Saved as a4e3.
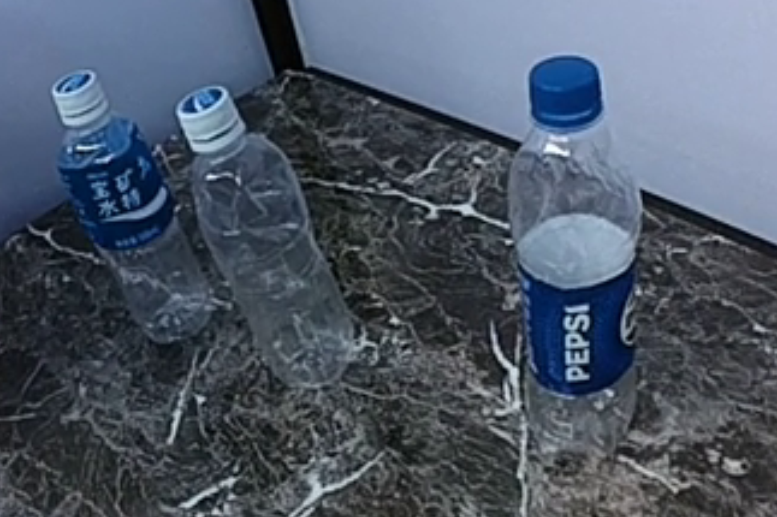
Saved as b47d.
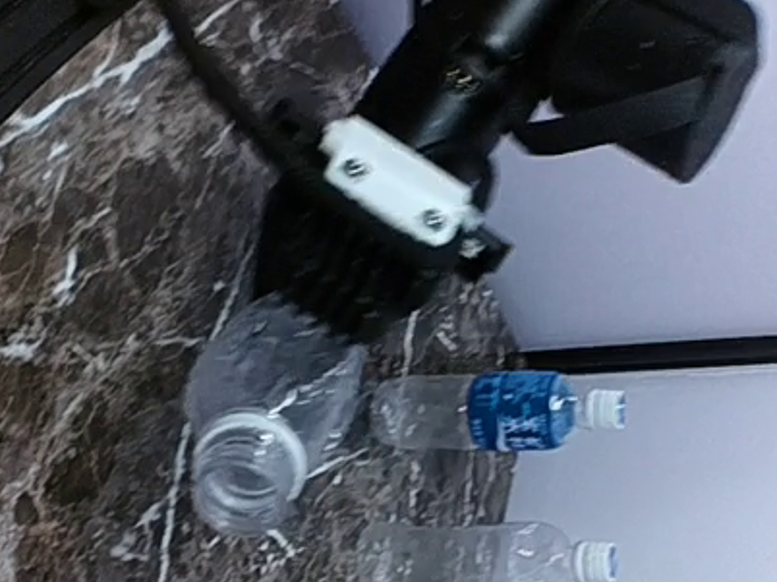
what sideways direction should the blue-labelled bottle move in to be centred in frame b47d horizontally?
Left
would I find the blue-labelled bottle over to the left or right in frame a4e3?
Left
